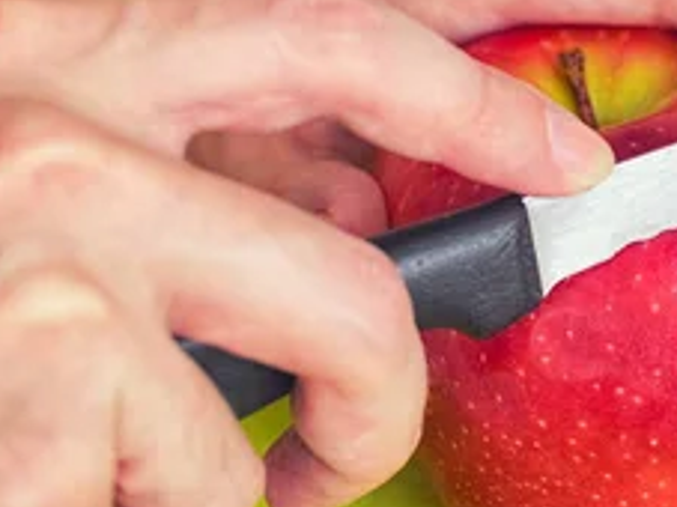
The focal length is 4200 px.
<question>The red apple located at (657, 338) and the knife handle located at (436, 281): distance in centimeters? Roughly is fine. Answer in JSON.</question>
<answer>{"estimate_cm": 5}</answer>
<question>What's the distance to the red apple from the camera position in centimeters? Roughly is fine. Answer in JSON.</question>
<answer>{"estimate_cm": 66}</answer>
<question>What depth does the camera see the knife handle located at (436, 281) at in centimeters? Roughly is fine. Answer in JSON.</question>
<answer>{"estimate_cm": 64}</answer>
